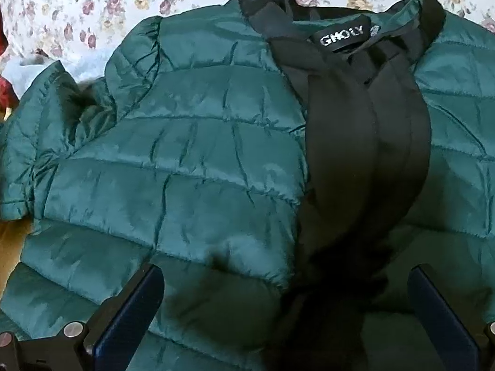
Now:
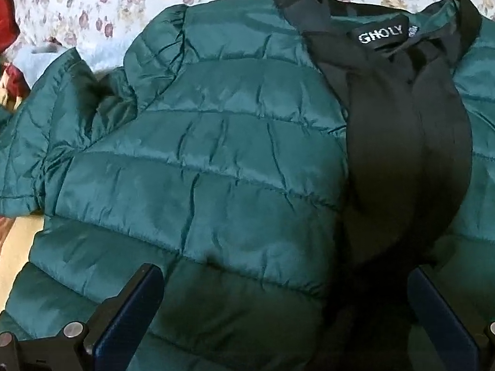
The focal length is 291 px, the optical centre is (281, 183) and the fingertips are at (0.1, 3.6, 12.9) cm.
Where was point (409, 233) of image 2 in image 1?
[360, 224]
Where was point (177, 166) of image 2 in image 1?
[150, 168]
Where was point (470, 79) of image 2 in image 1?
[431, 74]
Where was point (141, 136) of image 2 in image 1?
[118, 142]
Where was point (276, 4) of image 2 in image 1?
[243, 12]
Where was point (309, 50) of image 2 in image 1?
[273, 55]
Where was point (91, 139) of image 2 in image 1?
[75, 146]
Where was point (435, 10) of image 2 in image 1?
[399, 9]
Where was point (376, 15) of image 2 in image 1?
[338, 17]
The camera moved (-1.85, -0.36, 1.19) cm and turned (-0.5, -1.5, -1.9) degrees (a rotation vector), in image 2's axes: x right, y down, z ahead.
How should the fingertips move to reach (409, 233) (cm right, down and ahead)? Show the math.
In image 1: (360, 224)
Lens distortion: too large to triangulate
Depth by eye ≈ 13.4 cm
Right of the camera ≈ 6.4 cm
Down from the camera ≈ 2.5 cm
Offset = (right, down, depth) − fingertips = (6.4, 2.5, 13.4) − (0.1, 3.6, 12.9) = (6.3, -1.1, 0.5) cm
If I closed now, would that point be between the fingertips? no
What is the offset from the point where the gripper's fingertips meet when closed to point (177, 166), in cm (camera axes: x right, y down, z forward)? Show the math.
In image 1: (150, 168)
Lens distortion: too large to triangulate
Depth by eye ≈ 17.3 cm
Right of the camera ≈ -6.5 cm
Down from the camera ≈ -1.1 cm
Offset = (right, down, depth) − fingertips = (-6.5, -1.1, 17.3) − (0.1, 3.6, 12.9) = (-6.6, -4.7, 4.4) cm
If I closed now, would that point be between the fingertips? no
